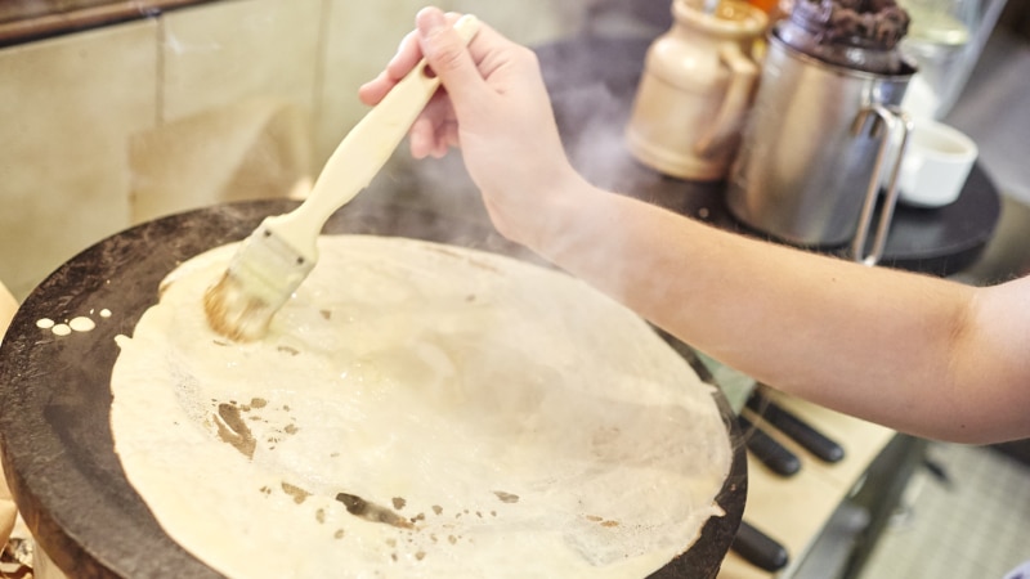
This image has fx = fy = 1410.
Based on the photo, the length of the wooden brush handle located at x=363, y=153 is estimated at 142 mm.
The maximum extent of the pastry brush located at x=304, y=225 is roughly 197 mm.
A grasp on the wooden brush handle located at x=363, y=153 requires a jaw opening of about 22 mm.
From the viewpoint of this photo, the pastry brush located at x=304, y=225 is 675 mm away.
